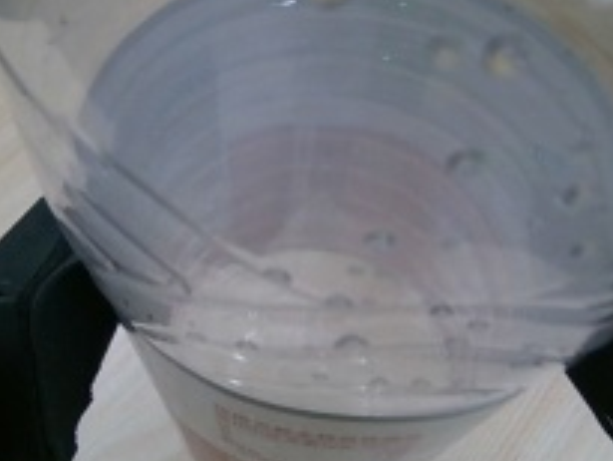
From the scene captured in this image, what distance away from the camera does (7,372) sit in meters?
0.071

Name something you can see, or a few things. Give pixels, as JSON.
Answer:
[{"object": "bottle", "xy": [360, 172]}]

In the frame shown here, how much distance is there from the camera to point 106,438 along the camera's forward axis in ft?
0.850

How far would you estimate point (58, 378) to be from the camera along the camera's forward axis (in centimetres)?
7.7

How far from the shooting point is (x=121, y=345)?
279 millimetres

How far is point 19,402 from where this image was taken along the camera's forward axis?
0.237 feet
